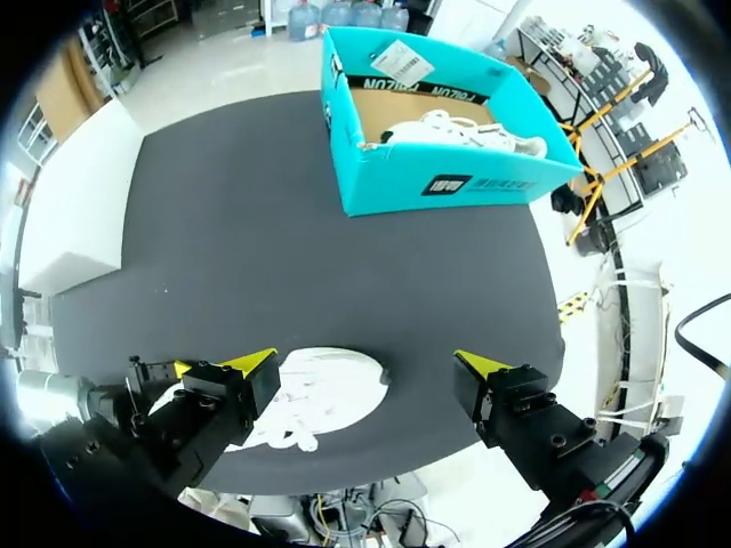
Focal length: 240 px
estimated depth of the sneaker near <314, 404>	8.7 inches
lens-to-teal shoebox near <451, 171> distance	9.9 inches
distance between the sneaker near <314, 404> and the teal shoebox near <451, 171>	11.7 inches
